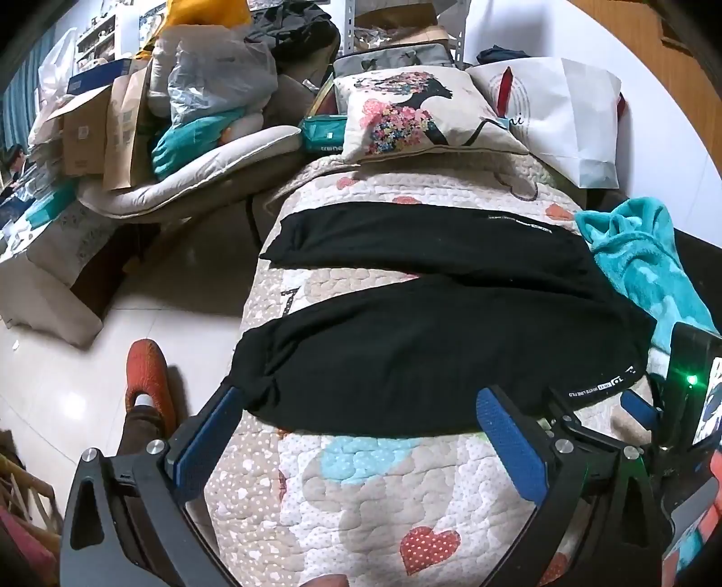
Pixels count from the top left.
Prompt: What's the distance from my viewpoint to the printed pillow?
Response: I'd estimate 43.1 centimetres.

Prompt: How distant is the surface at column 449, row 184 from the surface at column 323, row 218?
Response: Estimated: 27.2 centimetres.

